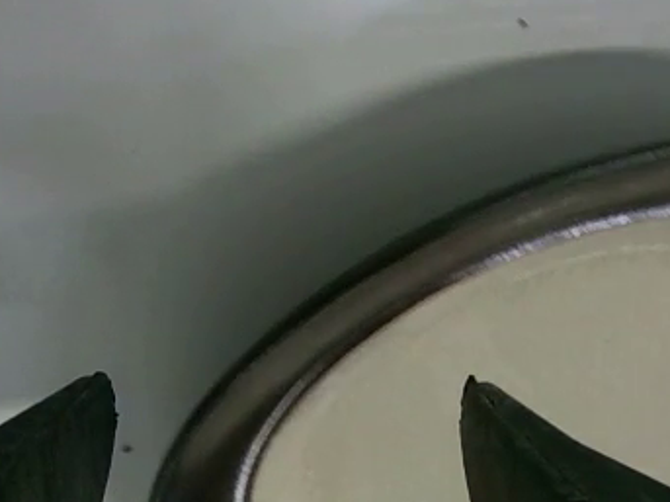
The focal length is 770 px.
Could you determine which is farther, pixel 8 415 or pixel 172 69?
pixel 8 415

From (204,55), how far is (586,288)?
103 millimetres

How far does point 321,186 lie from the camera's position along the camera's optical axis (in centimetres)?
15.6

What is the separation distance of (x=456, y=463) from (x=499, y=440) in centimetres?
10.5

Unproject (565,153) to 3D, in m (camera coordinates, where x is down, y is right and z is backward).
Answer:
(-0.020, 0.048, -0.163)

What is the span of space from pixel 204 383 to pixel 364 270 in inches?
2.38

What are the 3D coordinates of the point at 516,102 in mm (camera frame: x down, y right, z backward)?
(-29, 36, -152)

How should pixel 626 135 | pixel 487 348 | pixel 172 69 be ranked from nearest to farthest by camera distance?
pixel 172 69 < pixel 626 135 < pixel 487 348

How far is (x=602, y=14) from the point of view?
14.4 centimetres

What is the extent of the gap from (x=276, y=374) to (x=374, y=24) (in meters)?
0.069

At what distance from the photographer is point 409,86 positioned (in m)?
0.146

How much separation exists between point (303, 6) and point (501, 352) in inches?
3.94

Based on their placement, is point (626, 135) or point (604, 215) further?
point (626, 135)

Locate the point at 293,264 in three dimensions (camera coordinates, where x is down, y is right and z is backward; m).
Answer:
(0.003, -0.009, -0.168)

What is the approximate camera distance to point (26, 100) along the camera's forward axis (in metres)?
0.133

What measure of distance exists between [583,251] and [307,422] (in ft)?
0.247

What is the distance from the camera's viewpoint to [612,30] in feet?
0.481

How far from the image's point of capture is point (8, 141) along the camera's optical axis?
0.137 m

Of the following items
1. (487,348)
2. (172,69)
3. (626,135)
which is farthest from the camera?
(487,348)

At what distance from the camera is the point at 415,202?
163mm

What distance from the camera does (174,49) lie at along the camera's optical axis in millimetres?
133

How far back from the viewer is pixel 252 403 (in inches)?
6.14
